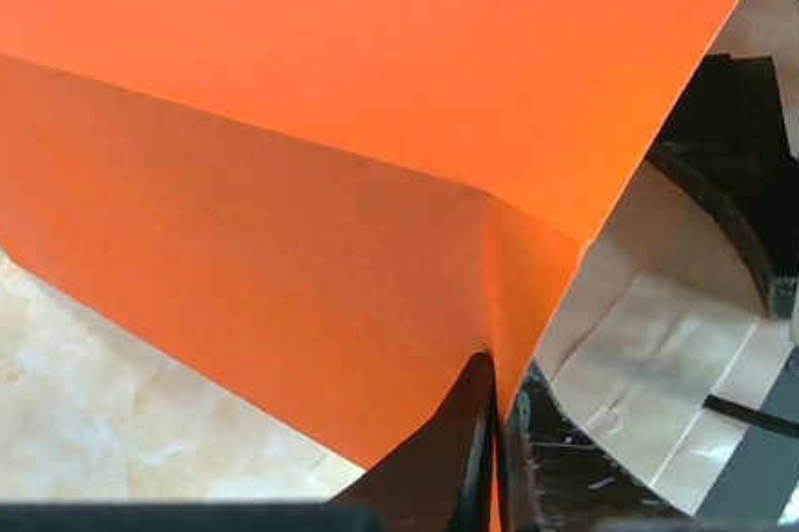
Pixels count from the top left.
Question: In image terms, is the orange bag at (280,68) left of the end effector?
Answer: Yes

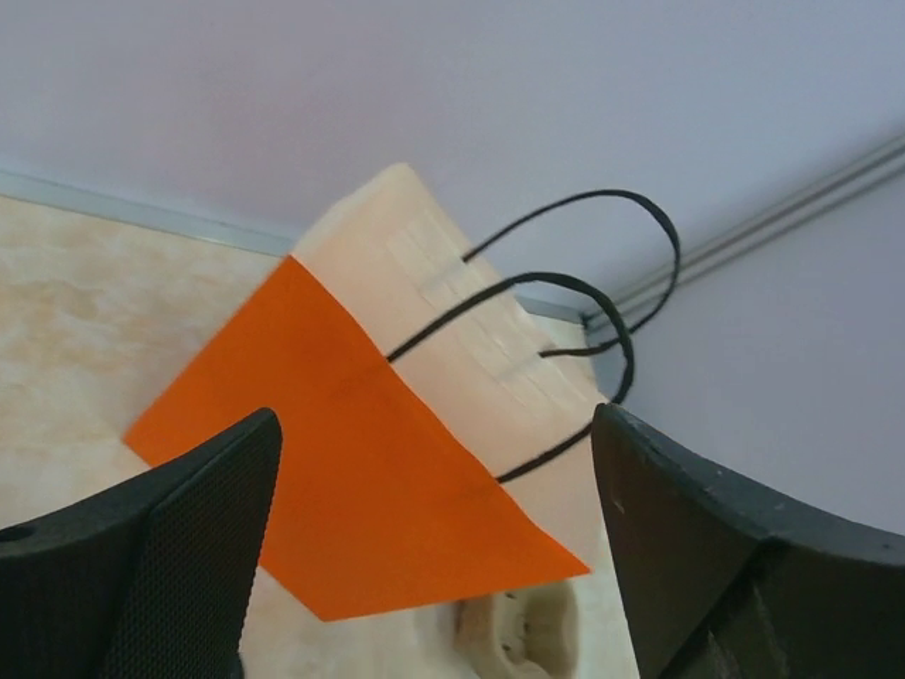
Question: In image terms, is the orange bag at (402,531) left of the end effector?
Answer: Yes

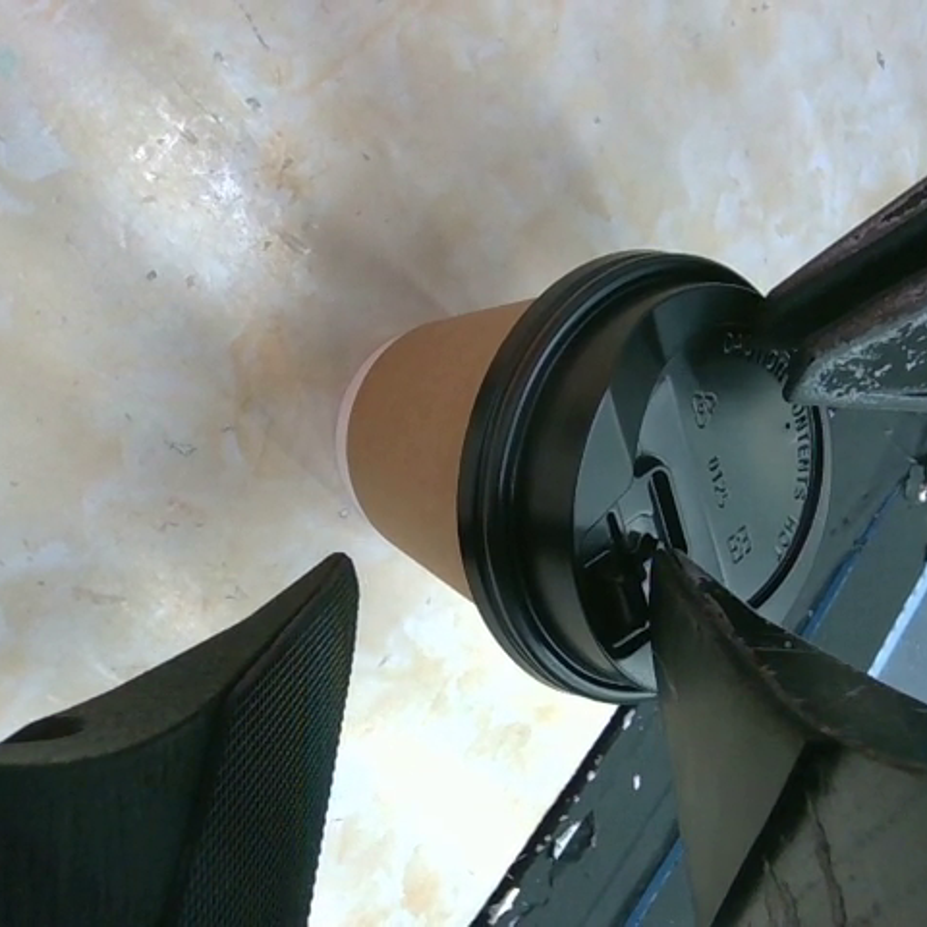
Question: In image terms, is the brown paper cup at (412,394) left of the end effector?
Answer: Yes

